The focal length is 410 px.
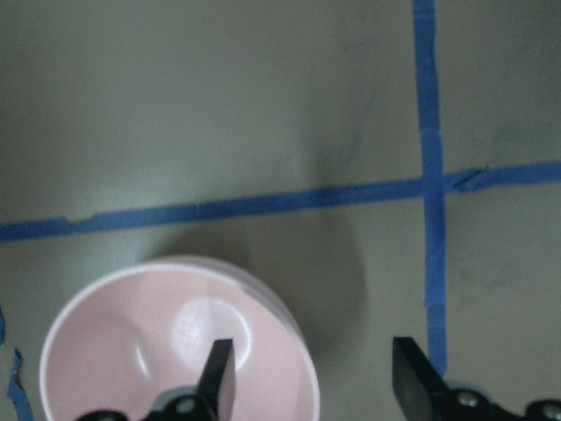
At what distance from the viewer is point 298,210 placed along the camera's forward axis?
20.6 cm

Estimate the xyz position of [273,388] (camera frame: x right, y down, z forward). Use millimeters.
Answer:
(-4, 91, 210)

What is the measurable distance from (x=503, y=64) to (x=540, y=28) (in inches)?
0.83

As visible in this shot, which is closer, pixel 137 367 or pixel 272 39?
pixel 272 39

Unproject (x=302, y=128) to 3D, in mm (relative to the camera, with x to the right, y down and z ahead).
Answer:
(10, -40, 197)

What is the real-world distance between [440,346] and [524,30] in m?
0.16

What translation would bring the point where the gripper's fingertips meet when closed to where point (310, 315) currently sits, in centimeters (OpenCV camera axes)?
(0.3, -0.2, 5.7)

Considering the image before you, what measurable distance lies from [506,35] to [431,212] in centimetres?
8.7

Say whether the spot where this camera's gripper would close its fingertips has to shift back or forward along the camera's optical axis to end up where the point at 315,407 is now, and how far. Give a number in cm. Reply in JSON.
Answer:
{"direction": "forward", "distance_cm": 2.0}

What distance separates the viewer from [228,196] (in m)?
0.21

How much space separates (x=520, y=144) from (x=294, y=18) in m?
0.12

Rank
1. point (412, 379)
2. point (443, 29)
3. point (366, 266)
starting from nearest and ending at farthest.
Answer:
point (412, 379) → point (443, 29) → point (366, 266)

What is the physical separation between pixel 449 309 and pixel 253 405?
0.12m

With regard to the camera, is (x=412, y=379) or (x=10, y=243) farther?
(x=10, y=243)

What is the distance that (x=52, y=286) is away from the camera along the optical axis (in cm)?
22.4

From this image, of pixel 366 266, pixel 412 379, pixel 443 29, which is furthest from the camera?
pixel 366 266

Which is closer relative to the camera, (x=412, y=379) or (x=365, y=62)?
(x=412, y=379)

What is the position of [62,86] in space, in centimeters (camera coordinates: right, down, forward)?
(-10.8, -6.2, 20.0)

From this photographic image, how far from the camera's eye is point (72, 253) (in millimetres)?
219

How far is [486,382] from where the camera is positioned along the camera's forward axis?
22.0cm

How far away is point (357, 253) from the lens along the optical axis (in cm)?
20.9

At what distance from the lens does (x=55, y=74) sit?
0.652ft

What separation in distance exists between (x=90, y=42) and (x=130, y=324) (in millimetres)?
142

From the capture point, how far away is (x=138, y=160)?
0.20 m

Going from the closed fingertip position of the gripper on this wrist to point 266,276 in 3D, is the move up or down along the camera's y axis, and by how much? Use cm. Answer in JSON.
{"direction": "up", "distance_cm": 2.4}

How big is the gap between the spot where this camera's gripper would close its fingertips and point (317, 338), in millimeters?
62

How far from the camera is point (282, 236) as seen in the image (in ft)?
0.69
